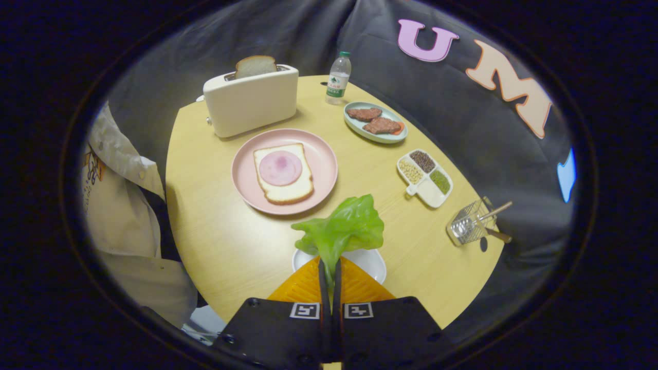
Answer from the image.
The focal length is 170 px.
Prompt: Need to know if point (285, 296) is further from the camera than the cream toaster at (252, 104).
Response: No.

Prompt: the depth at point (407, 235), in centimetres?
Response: About 30.4 cm.

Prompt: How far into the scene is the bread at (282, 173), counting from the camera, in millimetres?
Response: About 288 mm.

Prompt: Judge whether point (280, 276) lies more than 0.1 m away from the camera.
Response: Yes.

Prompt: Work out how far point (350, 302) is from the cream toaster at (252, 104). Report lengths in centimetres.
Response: About 39.8 cm.

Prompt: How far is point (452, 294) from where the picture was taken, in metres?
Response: About 0.240 m.

